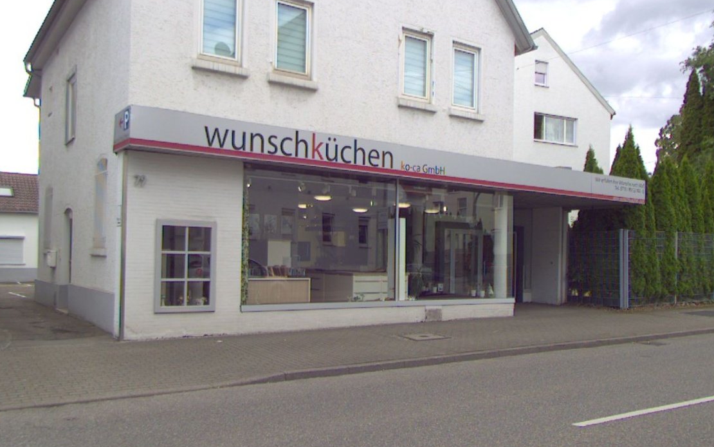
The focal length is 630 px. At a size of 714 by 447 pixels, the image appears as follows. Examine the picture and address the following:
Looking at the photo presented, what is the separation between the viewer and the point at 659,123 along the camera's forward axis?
62006mm

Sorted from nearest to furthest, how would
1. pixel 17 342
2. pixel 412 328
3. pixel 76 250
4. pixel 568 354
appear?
1. pixel 17 342
2. pixel 568 354
3. pixel 412 328
4. pixel 76 250

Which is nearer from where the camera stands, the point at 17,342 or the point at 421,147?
the point at 17,342

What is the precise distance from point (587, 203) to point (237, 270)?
11.9 meters

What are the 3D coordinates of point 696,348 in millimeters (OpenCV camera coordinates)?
(5724, 2033, 11033)

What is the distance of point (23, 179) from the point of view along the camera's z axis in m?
36.7

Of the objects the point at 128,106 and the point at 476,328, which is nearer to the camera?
the point at 128,106

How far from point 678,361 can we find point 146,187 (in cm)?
848

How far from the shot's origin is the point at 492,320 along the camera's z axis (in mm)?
13284

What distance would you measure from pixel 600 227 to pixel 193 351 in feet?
45.1

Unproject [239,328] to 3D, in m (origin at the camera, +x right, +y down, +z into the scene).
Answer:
(-2.09, 1.78, 11.04)

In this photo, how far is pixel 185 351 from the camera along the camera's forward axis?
8.99 metres

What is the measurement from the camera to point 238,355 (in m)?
8.89

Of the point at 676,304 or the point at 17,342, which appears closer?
the point at 17,342

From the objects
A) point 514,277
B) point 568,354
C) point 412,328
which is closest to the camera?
point 568,354

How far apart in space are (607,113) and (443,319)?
92.2 feet

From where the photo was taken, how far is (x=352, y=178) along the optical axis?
1426cm

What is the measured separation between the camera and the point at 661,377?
26.6 feet

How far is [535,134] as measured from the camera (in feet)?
132

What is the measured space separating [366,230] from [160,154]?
31.6ft

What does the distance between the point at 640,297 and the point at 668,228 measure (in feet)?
7.08

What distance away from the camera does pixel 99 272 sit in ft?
36.5

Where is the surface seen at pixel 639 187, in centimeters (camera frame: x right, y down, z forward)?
(775, -95, 1803)
